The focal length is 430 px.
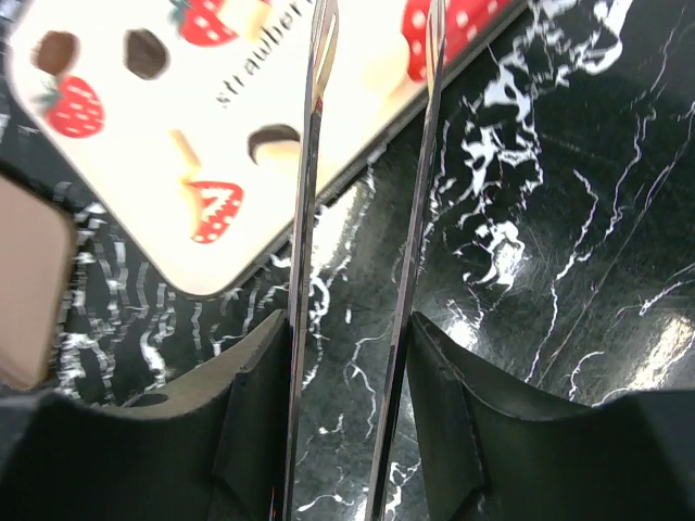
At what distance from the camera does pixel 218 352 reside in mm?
338

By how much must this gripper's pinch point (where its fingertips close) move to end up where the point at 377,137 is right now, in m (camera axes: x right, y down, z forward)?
(0.017, -0.098, 0.112)

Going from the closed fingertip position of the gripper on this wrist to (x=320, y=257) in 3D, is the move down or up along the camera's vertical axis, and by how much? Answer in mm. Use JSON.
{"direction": "up", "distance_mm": 25}

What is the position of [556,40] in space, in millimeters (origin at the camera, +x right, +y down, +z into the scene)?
(115, -126, 235)

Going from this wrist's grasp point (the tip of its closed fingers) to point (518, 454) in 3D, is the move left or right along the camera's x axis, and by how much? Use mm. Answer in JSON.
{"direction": "right", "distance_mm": 23}

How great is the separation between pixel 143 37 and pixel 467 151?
9.54 inches

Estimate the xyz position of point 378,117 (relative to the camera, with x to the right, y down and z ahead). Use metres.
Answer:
(0.017, -0.092, 0.266)

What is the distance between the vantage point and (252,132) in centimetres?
29.2

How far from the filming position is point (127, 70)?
1.016 feet

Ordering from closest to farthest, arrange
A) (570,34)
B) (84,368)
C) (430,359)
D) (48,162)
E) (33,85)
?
(430,359), (570,34), (33,85), (48,162), (84,368)

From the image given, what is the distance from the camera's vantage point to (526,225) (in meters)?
0.26

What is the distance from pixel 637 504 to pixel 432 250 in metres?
0.24

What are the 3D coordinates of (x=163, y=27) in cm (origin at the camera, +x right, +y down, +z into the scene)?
(-13.3, -16.7, 29.6)

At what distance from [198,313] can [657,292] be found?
314 millimetres

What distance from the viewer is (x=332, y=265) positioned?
297mm

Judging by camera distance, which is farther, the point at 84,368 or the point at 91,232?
the point at 84,368

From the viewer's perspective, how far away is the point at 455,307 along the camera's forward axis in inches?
10.96

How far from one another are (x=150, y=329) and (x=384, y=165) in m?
0.24

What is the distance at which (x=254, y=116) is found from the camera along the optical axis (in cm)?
28.9

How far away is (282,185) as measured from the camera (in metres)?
0.29

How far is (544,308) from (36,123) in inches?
15.65

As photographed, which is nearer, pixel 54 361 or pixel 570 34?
pixel 570 34

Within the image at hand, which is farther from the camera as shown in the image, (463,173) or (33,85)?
(33,85)

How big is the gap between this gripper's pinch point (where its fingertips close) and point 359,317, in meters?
0.15

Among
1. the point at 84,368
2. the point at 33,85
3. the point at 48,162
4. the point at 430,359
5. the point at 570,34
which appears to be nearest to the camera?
the point at 430,359

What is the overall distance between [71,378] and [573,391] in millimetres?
420

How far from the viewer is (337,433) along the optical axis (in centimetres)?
32.1
